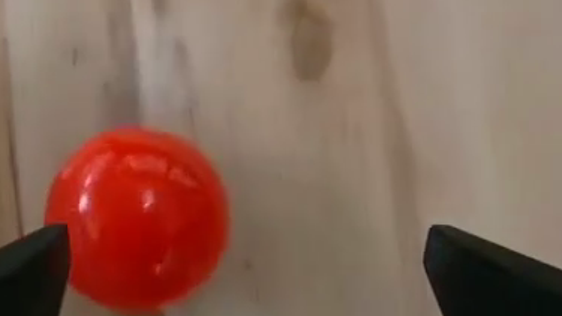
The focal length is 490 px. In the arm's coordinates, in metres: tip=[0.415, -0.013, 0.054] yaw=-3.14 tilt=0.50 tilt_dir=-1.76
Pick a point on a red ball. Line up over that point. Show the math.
Red ball: at (137, 196)
Spot straight below the gripper: (225, 245)
Gap right in the image ≈ -0.029 m
Gap up in the image ≈ 0.014 m
Image right, in the arm's axes = (cos(yaw), sin(yaw)) = (cos(-3.14), sin(-3.14)) = (-1.000, -0.002)
Image up, in the arm's axes = (-sin(yaw), cos(yaw)) = (0.002, -1.000)
Move = gap right * image right + gap up * image up = -0.029 * (-1.000, -0.002) + 0.014 * (0.002, -1.000) = (0.029, -0.014) m
Goal = tip + move = (0.415, -0.013) + (0.029, -0.014) = (0.444, -0.027) m
Distance to move = sqrt(0.029^2 + (-0.014)^2) = 0.032 m
Lined up already (within 0.02 m)? 0.032 >= 0.02, so no
